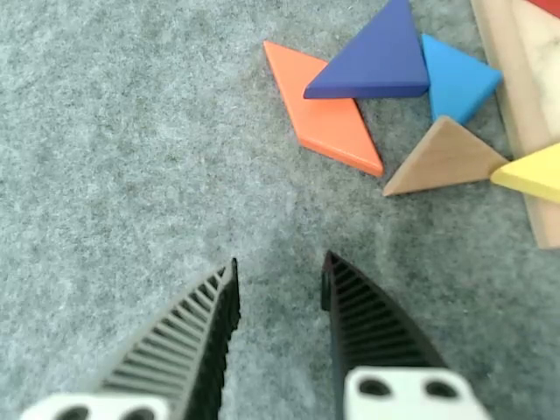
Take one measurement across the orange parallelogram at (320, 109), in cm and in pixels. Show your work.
True span ≈ 2.3 cm
Endpoints: (291, 122), (347, 98)
Span in pixels = √((347 − 291)² + (122 − 98)²) = 61 px
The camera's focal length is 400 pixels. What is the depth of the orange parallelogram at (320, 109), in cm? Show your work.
Distance from the camera = focal length × true span / span in pixels = 400 × 2.3 / 61 = 15.1 cm
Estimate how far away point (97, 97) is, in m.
0.16
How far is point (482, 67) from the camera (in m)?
0.14
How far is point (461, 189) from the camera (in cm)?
14.0
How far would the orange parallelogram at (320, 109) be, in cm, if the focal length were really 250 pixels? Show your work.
Distance from the camera = focal length × true span / span in pixels = 250 × 2.3 / 61 = 9.4 cm
